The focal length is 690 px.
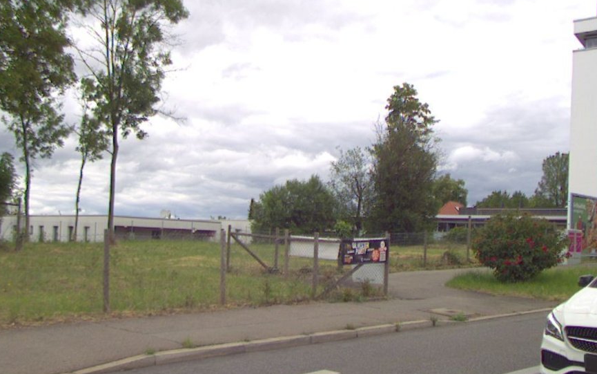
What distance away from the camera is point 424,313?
12.3 metres

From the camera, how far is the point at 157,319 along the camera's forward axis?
33.2 feet

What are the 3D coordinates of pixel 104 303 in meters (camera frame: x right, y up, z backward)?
(-2.96, -1.71, -10.20)

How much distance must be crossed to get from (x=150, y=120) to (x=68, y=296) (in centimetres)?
2348

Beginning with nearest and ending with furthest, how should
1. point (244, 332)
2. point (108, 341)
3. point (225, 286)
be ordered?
point (108, 341) → point (244, 332) → point (225, 286)

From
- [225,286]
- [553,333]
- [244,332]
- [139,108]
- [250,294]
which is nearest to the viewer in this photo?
[553,333]

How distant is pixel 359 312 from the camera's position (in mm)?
11846

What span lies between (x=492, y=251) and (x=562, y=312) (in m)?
11.6

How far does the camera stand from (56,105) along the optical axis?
3743 centimetres

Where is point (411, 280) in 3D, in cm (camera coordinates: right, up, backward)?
(310, -249, -1906)

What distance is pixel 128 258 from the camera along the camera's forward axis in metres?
21.1

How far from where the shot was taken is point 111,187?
107 ft

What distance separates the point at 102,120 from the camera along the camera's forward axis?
33.5 meters

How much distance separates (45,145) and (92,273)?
959 inches

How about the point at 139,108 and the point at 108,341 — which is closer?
the point at 108,341

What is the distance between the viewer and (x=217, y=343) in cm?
847

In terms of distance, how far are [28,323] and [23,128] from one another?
3097 centimetres

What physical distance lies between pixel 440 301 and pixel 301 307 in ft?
12.1

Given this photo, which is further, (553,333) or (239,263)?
(239,263)

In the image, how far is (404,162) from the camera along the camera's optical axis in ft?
196

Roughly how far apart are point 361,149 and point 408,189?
207 inches

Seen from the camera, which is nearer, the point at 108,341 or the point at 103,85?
the point at 108,341

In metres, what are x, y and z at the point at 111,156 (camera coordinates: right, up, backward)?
(-9.01, 1.41, -32.55)
